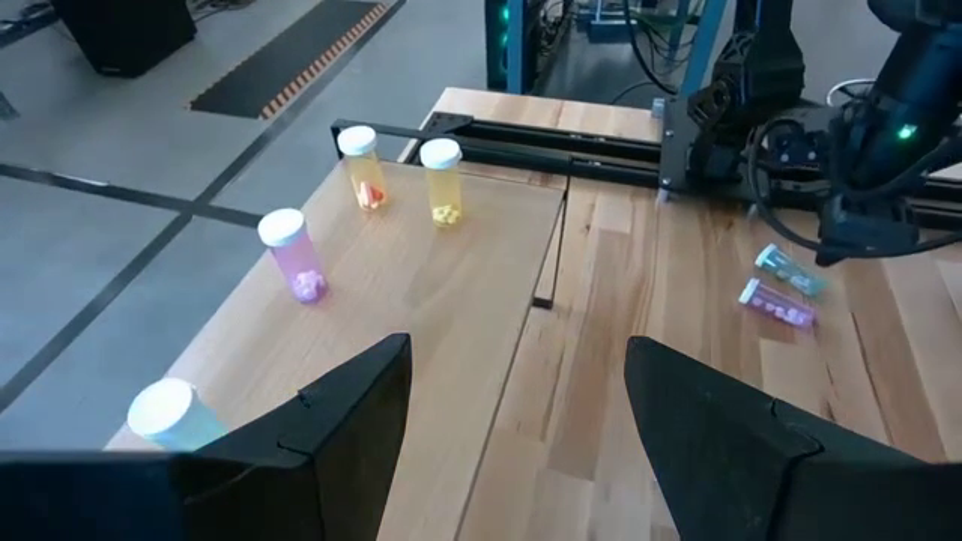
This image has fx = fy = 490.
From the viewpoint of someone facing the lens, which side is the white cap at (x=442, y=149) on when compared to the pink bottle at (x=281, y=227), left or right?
left
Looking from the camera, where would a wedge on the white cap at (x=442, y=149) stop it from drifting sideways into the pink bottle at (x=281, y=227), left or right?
left
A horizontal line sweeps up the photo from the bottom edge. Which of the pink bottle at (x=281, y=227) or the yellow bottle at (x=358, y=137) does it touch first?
the pink bottle
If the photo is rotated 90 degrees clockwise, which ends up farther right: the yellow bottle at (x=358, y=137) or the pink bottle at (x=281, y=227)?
the yellow bottle
